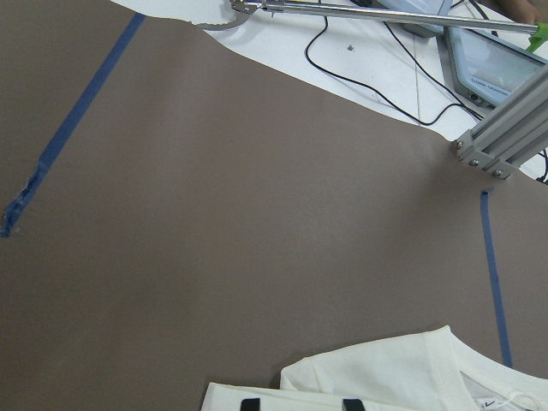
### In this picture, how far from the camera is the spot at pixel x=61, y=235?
262 mm

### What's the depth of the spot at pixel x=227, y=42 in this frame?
595 mm

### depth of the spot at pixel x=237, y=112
372 mm

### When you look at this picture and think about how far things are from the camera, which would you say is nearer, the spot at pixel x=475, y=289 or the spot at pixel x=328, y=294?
the spot at pixel x=328, y=294

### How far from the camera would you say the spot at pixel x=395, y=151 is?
424 mm

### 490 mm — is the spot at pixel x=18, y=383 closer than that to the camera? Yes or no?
yes

